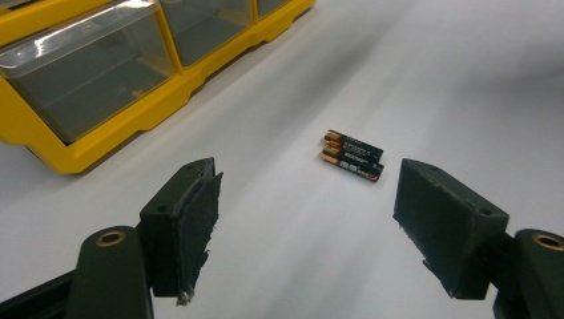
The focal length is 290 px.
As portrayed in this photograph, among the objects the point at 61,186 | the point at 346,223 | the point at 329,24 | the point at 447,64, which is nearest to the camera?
the point at 346,223

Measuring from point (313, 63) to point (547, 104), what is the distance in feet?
0.78

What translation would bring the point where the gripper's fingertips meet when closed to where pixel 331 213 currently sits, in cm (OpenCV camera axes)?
(2.7, 3.3, 10.2)

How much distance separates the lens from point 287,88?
0.31 meters

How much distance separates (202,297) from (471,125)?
27.0 centimetres

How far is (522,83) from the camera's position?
0.995 ft

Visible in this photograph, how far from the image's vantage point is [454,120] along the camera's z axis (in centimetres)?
27.2

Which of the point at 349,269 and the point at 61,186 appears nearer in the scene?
the point at 349,269

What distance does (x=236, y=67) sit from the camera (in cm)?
33.4

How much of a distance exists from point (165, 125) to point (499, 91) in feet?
1.11

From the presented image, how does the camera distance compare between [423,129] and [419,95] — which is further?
[419,95]

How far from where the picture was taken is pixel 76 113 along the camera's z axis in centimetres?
22.2

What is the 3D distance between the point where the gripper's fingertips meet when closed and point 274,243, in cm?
10.3

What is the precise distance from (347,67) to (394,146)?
0.403 ft

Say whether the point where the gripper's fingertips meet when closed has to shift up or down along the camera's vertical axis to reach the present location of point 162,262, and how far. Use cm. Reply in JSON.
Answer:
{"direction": "down", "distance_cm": 1.8}

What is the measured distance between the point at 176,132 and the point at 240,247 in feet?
0.44

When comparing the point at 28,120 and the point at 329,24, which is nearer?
the point at 28,120

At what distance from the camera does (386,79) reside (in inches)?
12.35

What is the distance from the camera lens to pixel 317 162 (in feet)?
0.80

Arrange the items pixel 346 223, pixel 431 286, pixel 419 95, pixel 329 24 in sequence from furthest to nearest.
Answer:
pixel 329 24 → pixel 419 95 → pixel 346 223 → pixel 431 286

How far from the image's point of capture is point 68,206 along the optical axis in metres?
0.23

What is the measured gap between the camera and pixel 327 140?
246mm

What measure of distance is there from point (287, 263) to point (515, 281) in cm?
14.5

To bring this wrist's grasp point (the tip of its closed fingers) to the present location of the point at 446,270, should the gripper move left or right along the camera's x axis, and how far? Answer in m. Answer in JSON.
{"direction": "right", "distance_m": 0.035}

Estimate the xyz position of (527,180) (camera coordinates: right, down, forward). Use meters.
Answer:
(0.196, 0.016, 0.228)

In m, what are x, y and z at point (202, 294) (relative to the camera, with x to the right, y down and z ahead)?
(-0.050, 0.085, 0.182)

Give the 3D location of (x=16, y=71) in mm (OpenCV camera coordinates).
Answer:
(-160, -53, 173)
